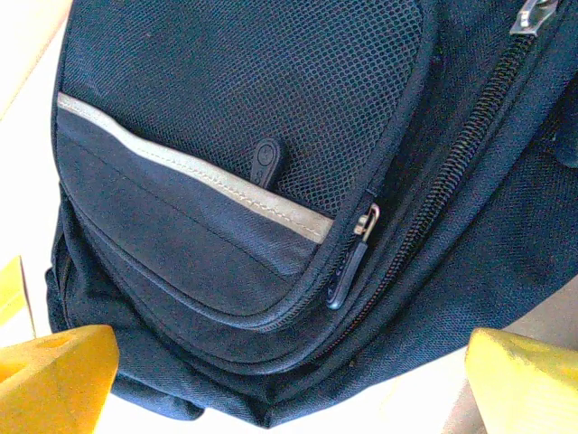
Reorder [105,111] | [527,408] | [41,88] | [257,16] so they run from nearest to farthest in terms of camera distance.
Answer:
[527,408] → [257,16] → [105,111] → [41,88]

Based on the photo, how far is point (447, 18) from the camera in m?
0.126

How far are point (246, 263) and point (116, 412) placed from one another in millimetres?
235

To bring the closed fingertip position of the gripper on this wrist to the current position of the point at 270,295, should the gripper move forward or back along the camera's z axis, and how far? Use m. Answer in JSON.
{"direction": "forward", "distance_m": 0.041}

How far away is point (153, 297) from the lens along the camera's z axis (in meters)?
0.193

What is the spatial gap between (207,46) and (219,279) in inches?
4.25

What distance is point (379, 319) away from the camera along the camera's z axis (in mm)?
137

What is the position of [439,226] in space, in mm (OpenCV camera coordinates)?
(55, 3, 128)

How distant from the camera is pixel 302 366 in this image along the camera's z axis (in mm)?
154

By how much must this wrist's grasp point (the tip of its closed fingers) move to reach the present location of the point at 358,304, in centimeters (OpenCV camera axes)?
(2.5, -0.1, 3.8)

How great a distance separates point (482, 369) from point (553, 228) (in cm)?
6.9

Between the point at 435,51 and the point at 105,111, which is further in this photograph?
the point at 105,111

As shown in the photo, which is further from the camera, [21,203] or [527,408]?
[21,203]

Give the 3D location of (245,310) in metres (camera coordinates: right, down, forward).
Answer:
(-0.017, 0.037, 0.141)

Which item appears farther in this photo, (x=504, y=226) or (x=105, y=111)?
(x=105, y=111)

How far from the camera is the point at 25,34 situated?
15.65 inches

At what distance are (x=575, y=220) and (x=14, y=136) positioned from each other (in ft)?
1.728

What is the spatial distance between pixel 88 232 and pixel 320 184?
189 millimetres

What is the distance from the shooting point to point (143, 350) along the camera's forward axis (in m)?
0.185

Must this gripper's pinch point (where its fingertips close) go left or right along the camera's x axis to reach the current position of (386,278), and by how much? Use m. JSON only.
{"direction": "right", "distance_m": 0.034}

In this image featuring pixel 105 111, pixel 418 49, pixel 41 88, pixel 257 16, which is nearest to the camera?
pixel 418 49

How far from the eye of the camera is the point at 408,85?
0.377 ft

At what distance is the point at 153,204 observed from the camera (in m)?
0.179

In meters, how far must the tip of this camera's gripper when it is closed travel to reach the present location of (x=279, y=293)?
0.039

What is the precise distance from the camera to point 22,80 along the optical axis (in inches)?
17.24

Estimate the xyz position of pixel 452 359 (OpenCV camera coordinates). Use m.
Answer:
(0.072, 0.062, 0.153)
